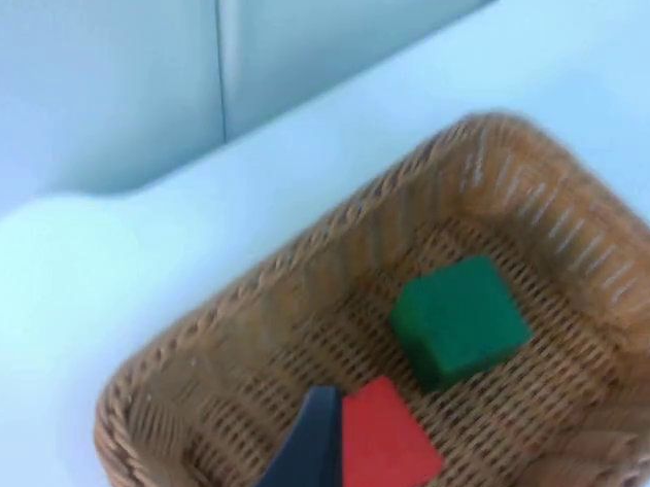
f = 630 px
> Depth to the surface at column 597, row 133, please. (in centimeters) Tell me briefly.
46.2 centimeters from the camera.
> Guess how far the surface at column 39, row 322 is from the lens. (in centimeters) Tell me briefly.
Close to 35.6 centimeters.
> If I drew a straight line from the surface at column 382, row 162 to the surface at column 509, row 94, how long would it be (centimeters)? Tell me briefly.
Roughly 11.9 centimeters.
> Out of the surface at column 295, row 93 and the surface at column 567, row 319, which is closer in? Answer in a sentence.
It's the surface at column 567, row 319.
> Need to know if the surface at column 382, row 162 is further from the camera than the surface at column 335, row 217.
yes
